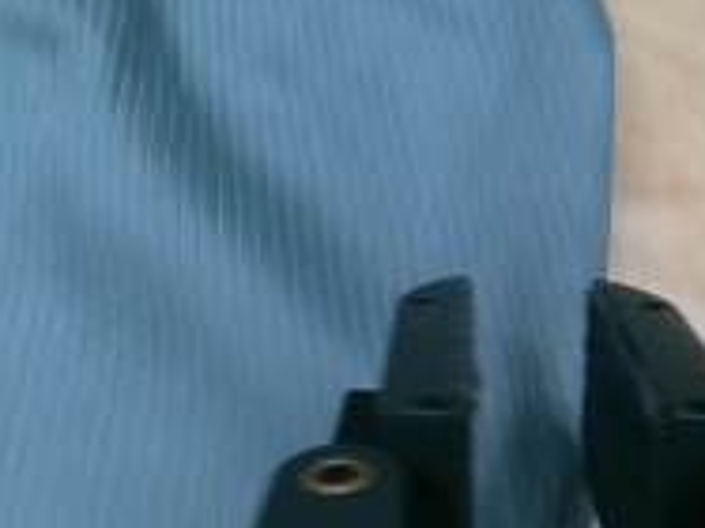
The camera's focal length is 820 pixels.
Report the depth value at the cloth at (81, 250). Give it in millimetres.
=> 152 mm
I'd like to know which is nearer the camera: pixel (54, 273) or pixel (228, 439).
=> pixel (228, 439)
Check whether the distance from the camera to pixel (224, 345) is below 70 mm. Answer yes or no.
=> no
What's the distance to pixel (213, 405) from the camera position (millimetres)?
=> 134 mm
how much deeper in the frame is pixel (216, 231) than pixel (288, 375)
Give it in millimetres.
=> 22 mm
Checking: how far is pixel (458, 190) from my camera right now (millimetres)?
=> 149 mm
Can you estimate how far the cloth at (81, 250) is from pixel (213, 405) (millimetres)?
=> 40 mm
